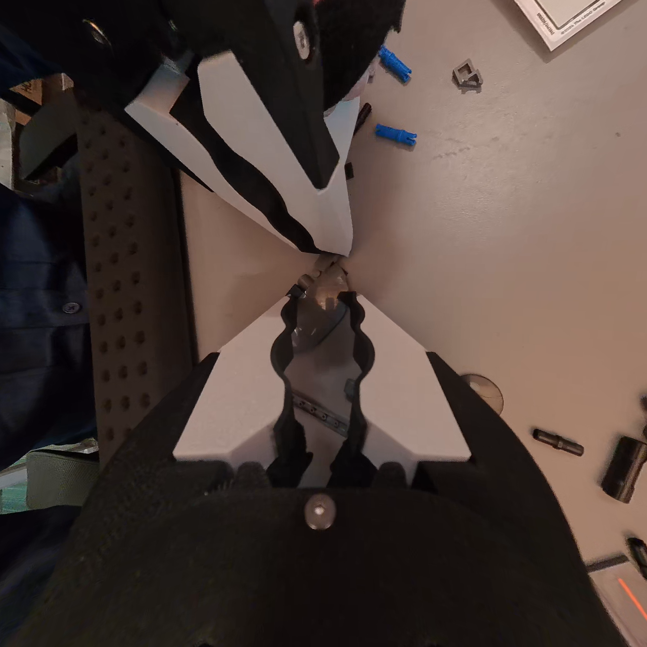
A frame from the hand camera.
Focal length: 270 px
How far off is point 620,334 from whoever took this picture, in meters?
0.112 meters.
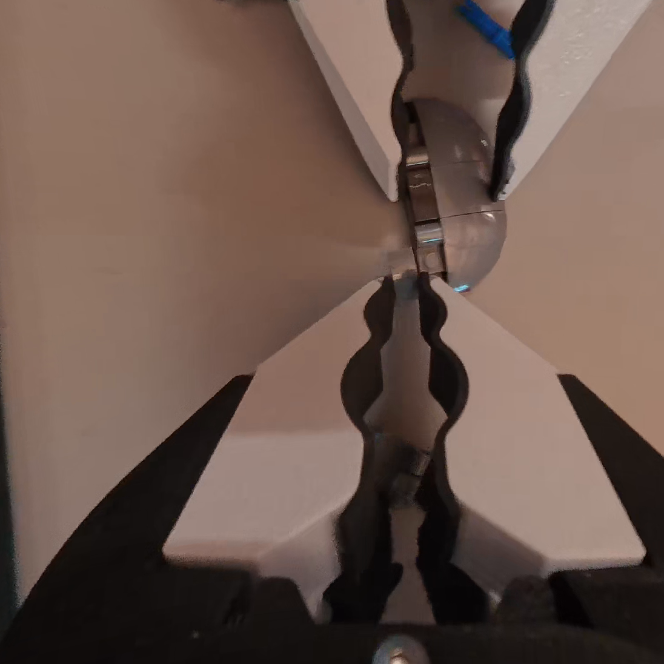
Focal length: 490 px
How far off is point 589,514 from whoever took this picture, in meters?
0.064 meters.
